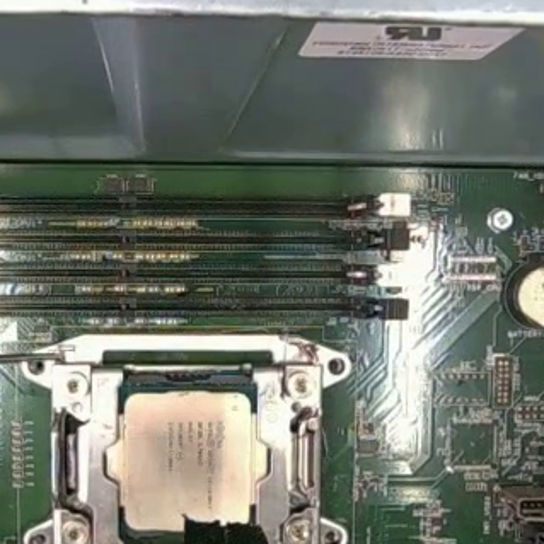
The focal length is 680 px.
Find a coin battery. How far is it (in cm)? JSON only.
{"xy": [541, 294], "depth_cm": 21.2}
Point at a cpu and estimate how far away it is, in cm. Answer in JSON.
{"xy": [186, 461], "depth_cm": 20.8}
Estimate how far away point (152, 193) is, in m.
0.210
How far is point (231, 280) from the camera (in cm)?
21.2
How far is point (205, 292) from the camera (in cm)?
21.2
